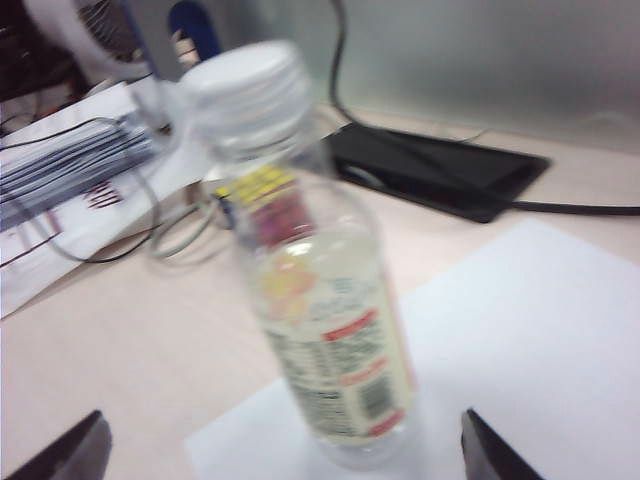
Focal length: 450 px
Prompt: how far between the spot at (219, 413) and the spot at (272, 83)
Use centimeters. Return JSON.
Response: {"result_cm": 21.8}

Prompt: What's the distance to the spot at (51, 226) from the camera position, in centimeters? Return JSON.
Response: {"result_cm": 48.9}

Prompt: Work out how far the spot at (104, 433) is from the camera's viewpoint. Use centimeters. Return JSON.
Response: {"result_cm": 8.9}

Prompt: From the camera, how far is the spot at (27, 418), in centimeters? Return JSON.
Response: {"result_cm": 31.8}

Prompt: what is distance of the spot at (272, 83) to the camera
Use centimeters. Return JSON.
Response: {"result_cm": 14.2}

